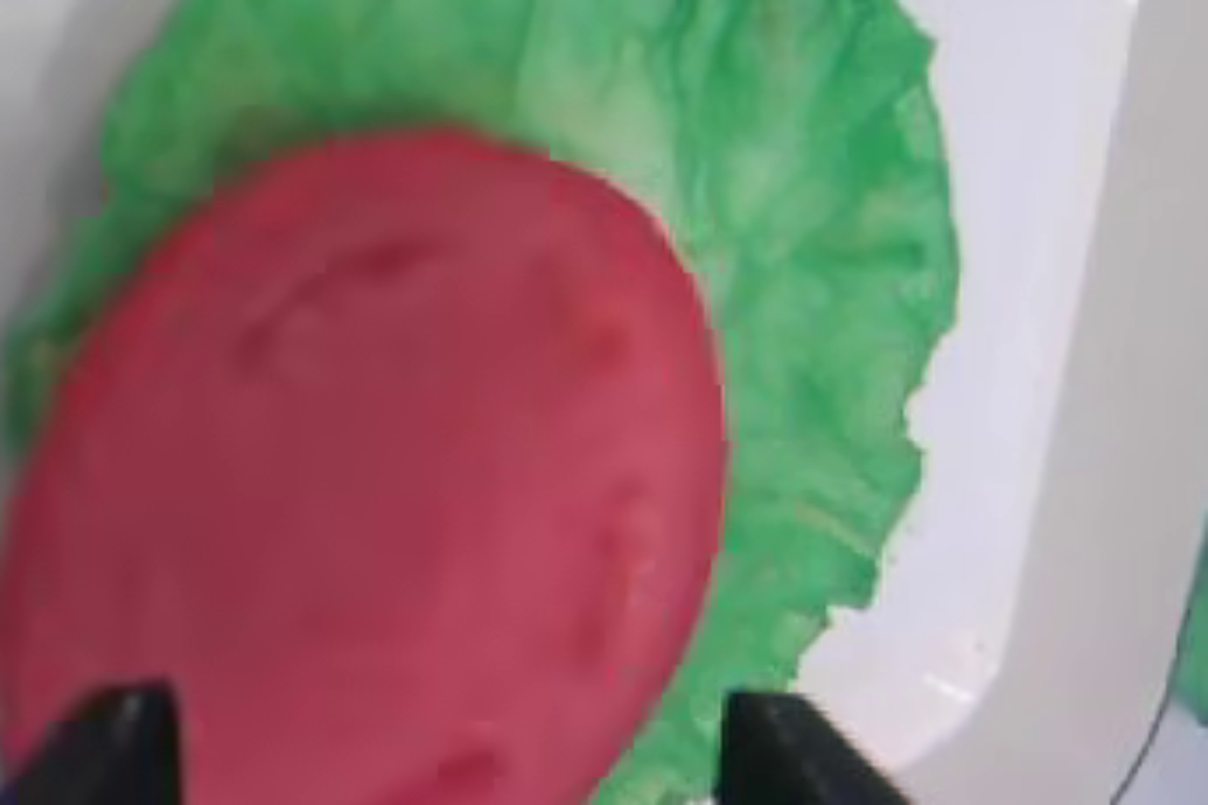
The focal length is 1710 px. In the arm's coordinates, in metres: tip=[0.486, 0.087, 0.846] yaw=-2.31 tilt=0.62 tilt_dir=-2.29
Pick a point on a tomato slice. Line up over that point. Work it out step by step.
Tomato slice: pixel (369, 544)
Spot straight below the gripper: (261, 610)
Offset right in the picture ≈ 0.010 m
Offset up in the picture ≈ 0.004 m
Picture right, in the arm's axes = (cos(yaw), sin(yaw)) = (cos(-2.31), sin(-2.31)) = (-0.674, -0.739)
Picture up, in the arm's axes = (-sin(yaw), cos(yaw)) = (0.739, -0.674)
Move = offset right * picture right + offset up * picture up = 0.010 * (-0.674, -0.739) + 0.004 * (0.739, -0.674) = (-0.004, -0.010) m
New position = tip + move = (0.486, 0.087) + (-0.004, -0.010) = (0.482, 0.077) m
Length of the move = sqrt((-0.004)^2 + (-0.010)^2) = 0.011 m
Lined up before the move (within 0.02 m)? 0.011 < 0.02, so yes
